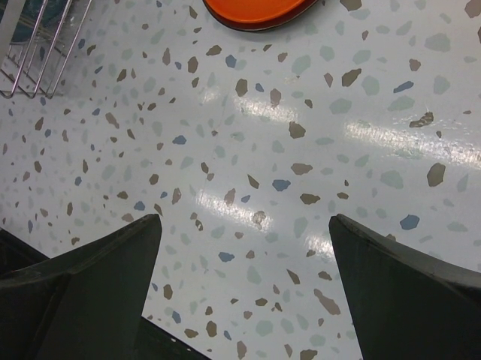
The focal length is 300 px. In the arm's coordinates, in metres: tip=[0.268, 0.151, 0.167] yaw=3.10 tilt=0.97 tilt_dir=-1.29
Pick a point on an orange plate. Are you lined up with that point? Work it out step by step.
Orange plate: pixel (249, 15)
Where the gripper would land if lowered vertically: (310, 206)
Offset right in the picture: about -0.052 m
Offset up in the picture: about 0.187 m
Picture right, in the arm's axes = (cos(yaw), sin(yaw)) = (cos(3.10), sin(3.10)) = (-0.999, 0.042)
Picture up, in the arm's axes = (-sin(yaw), cos(yaw)) = (-0.042, -0.999)
Move = offset right * picture right + offset up * picture up = -0.052 * (-0.999, 0.042) + 0.187 * (-0.042, -0.999) = (0.044, -0.189) m
Goal = tip + move = (0.268, 0.151) + (0.044, -0.189) = (0.312, -0.038) m
Length of the move = sqrt(0.044^2 + (-0.189)^2) = 0.194 m
Lined up (within 0.02 m)? 0.194 >= 0.02, so no
